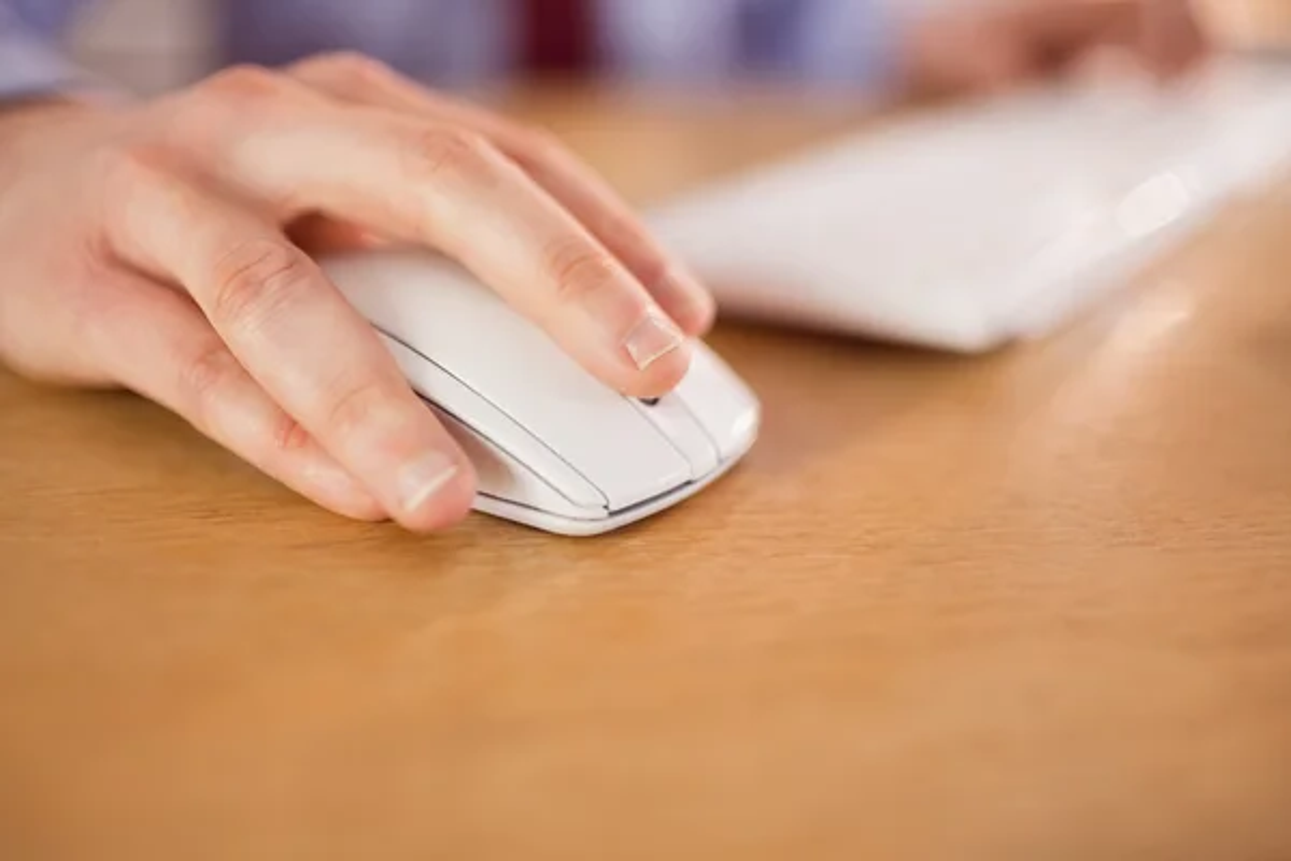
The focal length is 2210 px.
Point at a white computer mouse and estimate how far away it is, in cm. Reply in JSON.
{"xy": [545, 401], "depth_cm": 37.5}
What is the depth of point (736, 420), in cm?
39.9
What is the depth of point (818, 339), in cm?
47.7
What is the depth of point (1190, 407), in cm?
43.1
